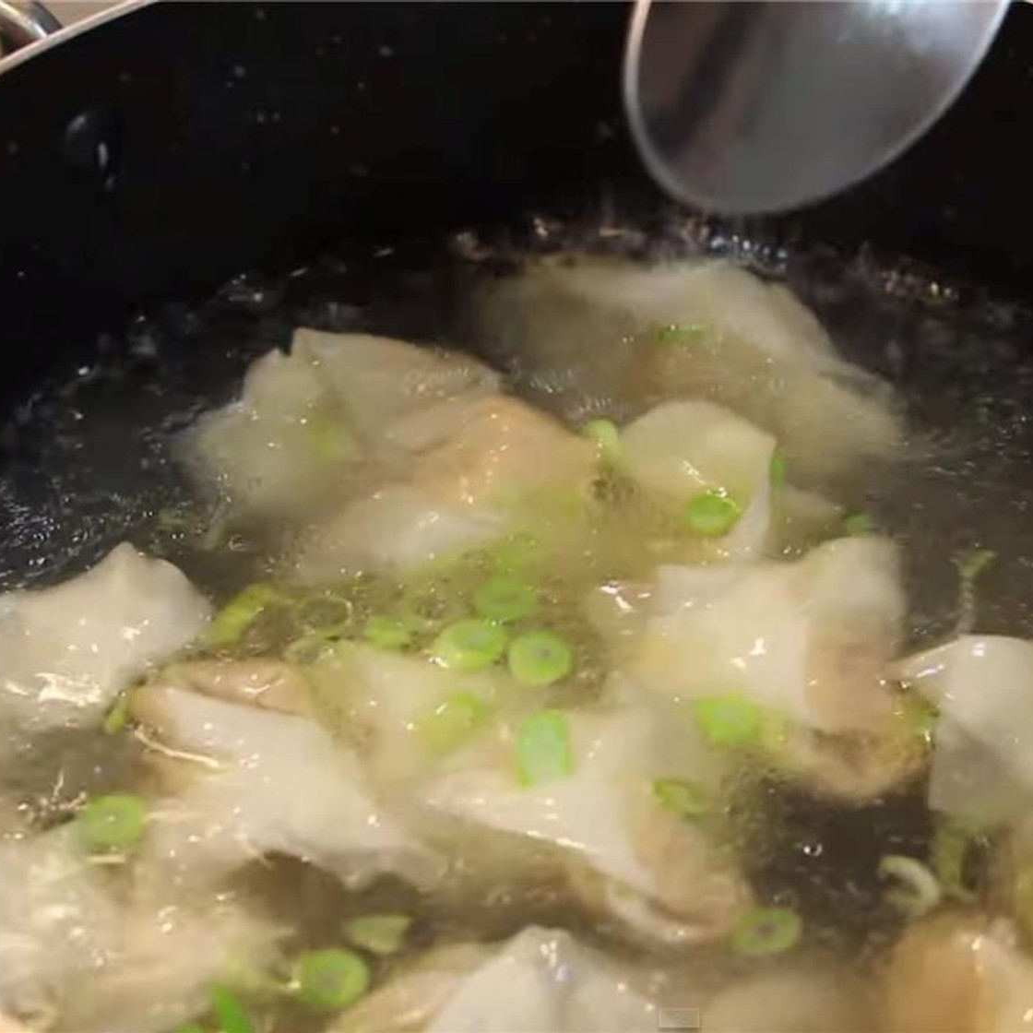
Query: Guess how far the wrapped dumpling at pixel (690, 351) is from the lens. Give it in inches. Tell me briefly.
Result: Looks like 16.7 inches.
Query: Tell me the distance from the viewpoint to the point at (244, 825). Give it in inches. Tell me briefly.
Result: Depth: 13.7 inches.
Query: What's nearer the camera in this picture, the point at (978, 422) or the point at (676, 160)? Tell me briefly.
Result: The closer one is the point at (676, 160).
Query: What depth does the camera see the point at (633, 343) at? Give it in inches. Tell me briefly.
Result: 16.9 inches from the camera.
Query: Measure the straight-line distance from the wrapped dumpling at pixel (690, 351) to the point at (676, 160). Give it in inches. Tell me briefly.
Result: Approximately 3.9 inches.
